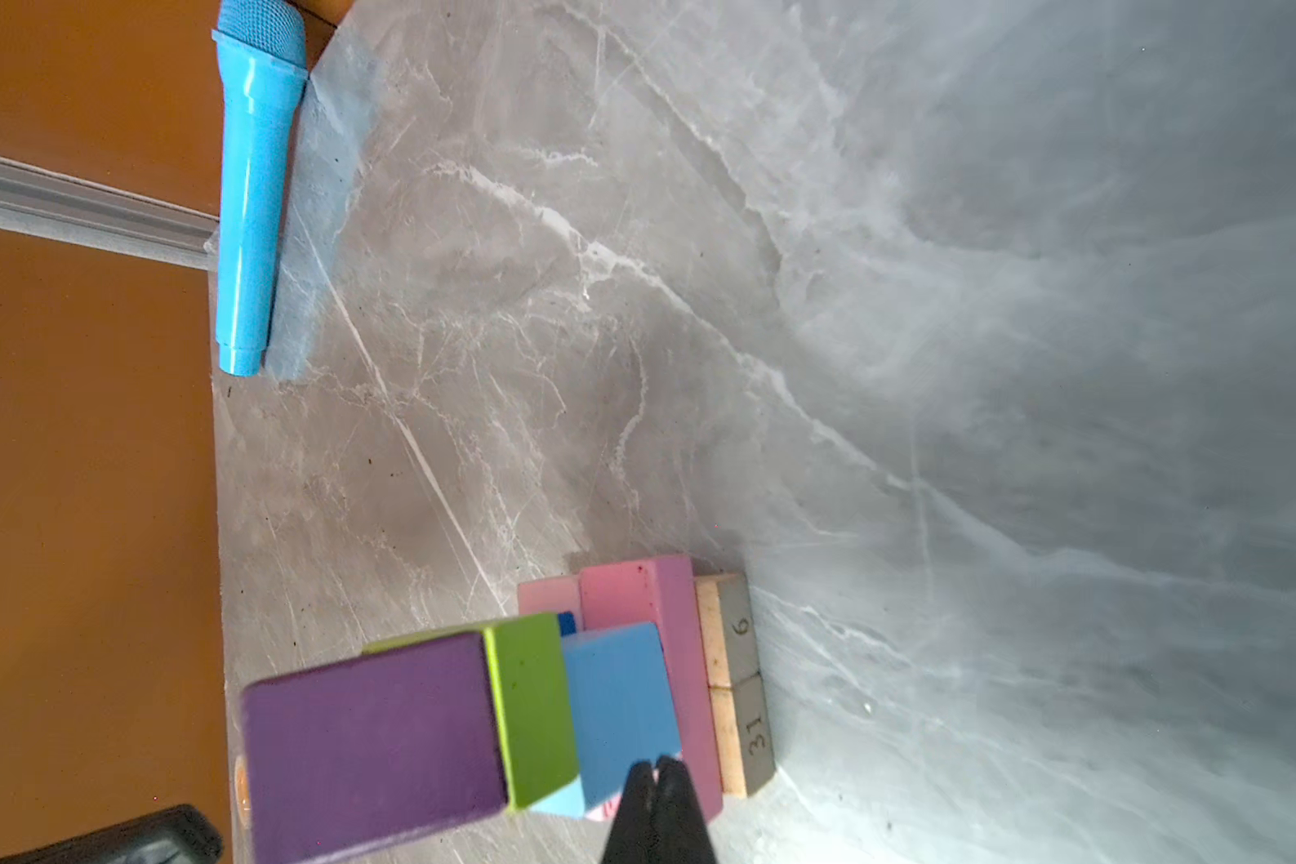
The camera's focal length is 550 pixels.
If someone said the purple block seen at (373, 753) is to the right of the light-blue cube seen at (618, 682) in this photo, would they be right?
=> no
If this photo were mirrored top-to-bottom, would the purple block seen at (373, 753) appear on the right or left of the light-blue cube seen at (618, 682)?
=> left
